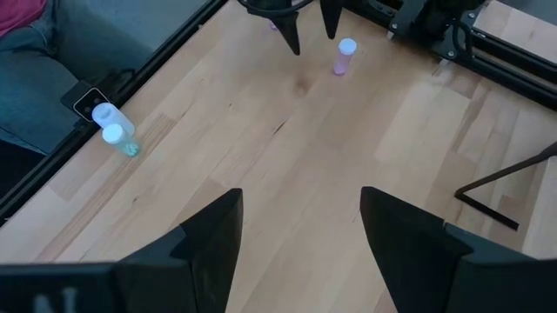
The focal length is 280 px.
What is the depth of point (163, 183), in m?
0.408
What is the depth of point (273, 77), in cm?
48.2
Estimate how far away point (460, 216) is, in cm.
40.2
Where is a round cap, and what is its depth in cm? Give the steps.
Pixel: (113, 131)
Opposite edges: (102, 134), (124, 134)
Size in pixels = 124 - 102 = 22 px
True size ~ 2.9 cm
Distance from the camera = focal length * true size / size in pixels = 280 * 2.9 / 22 = 36.9 cm
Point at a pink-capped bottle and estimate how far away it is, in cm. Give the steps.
Pixel: (346, 46)
Opposite edges: (335, 74), (351, 39)
Size in pixels = sqrt((351 - 335)**2 + (74 - 39)**2) = 38 px
True size ~ 6.4 cm
Distance from the camera = focal length * true size / size in pixels = 280 * 6.4 / 38 = 47.2 cm
